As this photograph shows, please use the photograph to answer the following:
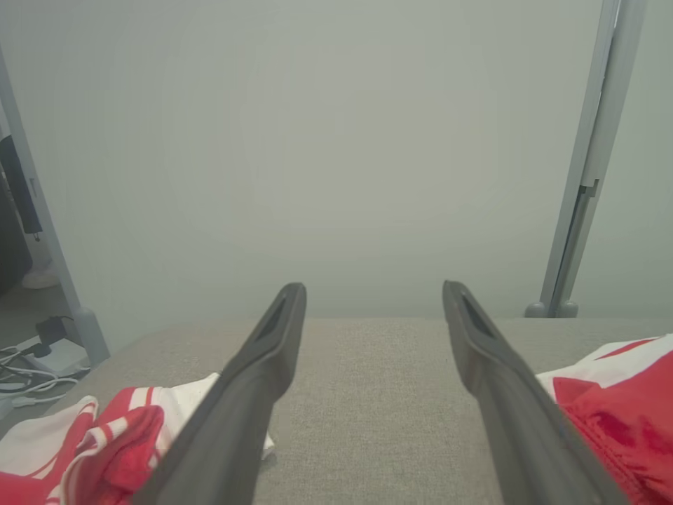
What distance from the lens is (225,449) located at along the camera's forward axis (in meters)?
0.058

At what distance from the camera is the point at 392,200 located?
0.639m

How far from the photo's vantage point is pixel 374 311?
2.369 feet

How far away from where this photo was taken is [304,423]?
0.892 ft

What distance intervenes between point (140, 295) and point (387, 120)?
0.597 meters

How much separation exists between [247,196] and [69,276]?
0.408m

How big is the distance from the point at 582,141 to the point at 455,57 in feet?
0.916

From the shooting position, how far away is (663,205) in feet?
1.948

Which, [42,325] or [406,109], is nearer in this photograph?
[406,109]

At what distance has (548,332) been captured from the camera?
37.7 centimetres

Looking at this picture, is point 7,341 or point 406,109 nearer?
point 406,109

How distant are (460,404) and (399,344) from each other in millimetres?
105

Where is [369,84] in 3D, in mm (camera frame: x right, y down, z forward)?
(55, -276, 573)

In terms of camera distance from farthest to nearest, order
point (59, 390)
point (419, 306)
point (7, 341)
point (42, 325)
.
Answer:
point (7, 341) → point (42, 325) → point (59, 390) → point (419, 306)

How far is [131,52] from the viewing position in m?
0.578

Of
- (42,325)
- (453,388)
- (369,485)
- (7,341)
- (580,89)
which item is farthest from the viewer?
(7,341)

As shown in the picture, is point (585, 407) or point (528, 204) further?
point (528, 204)

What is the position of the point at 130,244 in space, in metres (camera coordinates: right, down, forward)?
(-0.390, -0.014, 0.701)

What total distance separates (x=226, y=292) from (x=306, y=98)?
0.405m

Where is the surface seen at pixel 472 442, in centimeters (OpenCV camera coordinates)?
(10.0, 14.1, 23.8)

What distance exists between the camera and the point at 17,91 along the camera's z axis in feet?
1.986

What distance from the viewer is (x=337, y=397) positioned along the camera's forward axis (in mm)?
298

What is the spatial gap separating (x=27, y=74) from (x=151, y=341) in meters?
0.502
